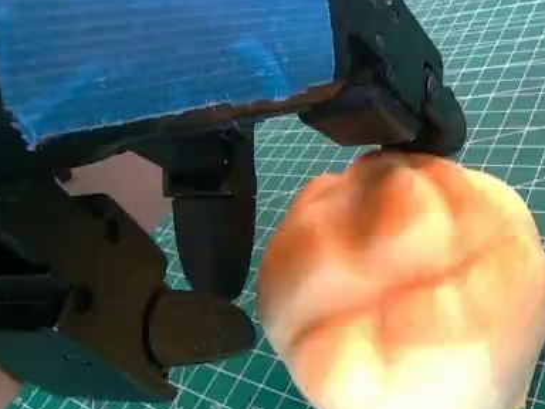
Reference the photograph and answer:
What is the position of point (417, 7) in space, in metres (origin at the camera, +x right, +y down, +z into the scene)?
(0.081, -0.110, 0.302)

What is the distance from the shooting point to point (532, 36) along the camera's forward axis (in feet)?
0.758

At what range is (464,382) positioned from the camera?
0.359 feet

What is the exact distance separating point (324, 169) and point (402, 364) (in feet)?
0.443

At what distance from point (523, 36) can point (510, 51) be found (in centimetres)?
1.2

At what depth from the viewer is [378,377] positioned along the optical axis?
113mm

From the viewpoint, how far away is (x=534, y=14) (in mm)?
242

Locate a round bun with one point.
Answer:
(405, 297)

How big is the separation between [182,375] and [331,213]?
0.315 feet

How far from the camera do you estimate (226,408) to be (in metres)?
0.176

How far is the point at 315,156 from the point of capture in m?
0.248

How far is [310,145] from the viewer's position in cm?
25.8

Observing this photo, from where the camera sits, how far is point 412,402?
112 mm

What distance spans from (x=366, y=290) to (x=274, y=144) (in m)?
0.161

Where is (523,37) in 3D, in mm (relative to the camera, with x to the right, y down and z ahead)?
(110, -74, 234)
